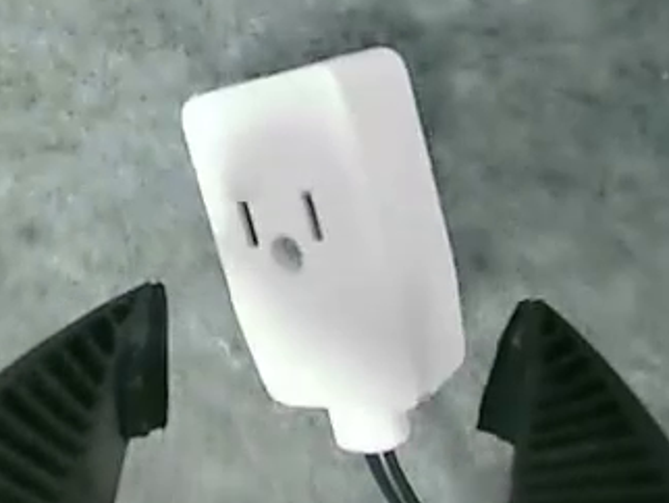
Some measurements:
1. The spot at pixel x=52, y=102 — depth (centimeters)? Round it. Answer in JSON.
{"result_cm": 15}
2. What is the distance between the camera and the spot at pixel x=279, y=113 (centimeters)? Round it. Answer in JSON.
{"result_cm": 13}
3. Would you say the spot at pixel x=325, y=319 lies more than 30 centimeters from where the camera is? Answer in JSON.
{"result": false}
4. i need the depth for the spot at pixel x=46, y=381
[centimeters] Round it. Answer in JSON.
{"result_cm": 10}
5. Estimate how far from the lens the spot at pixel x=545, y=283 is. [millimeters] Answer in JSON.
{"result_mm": 158}
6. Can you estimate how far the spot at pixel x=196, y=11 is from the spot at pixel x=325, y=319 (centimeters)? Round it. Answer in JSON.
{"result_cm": 5}
